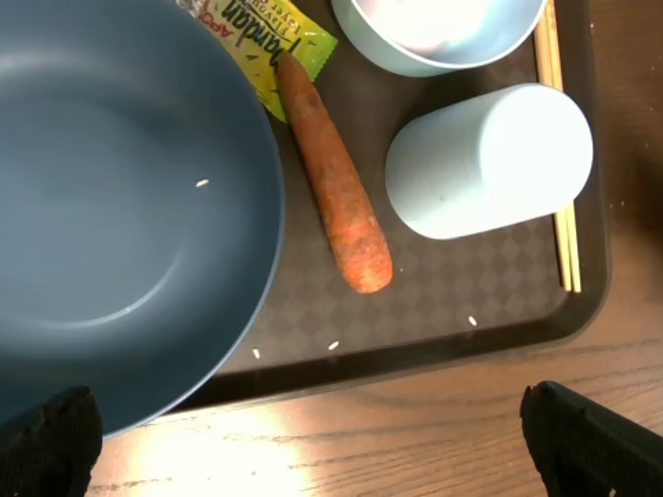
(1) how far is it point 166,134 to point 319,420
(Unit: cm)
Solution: My estimate is 17.8 cm.
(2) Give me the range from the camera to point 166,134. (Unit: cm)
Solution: Around 22.8 cm.
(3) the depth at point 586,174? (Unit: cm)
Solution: Estimated at 19.7 cm.
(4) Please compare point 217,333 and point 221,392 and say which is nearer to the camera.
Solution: Point 217,333, it seems.
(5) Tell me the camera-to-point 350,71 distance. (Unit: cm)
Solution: Somewhere near 25.9 cm.
